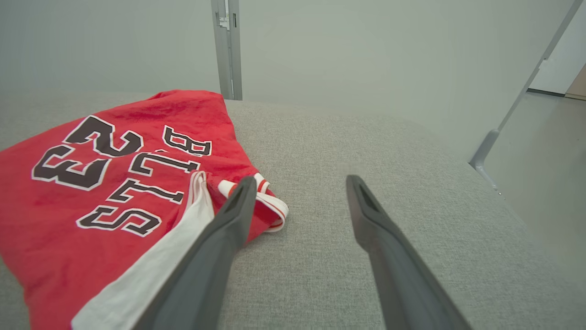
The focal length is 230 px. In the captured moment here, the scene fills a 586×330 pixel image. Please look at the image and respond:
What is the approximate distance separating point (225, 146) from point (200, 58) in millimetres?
482

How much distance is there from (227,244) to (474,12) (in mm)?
812

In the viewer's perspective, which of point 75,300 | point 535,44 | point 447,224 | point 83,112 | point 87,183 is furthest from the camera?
point 535,44

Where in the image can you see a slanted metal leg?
(484, 147)

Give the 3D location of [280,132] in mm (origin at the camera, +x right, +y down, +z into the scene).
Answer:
(-16, -48, 340)

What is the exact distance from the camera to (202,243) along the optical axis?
71mm

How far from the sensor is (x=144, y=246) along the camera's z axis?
16.8cm

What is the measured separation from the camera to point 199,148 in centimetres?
25.2

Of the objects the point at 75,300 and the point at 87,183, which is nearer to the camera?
the point at 75,300

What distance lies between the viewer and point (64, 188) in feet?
0.594

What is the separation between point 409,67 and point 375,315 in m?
0.675

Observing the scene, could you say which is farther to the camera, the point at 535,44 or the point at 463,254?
the point at 535,44

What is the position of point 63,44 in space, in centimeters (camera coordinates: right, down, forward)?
(-62.8, -32.9, 58.2)

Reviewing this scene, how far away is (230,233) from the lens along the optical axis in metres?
0.079

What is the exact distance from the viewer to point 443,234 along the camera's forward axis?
8.81 inches

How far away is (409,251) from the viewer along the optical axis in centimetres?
6.8

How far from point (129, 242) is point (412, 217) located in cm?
26.0

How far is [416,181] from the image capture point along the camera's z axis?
0.286 meters
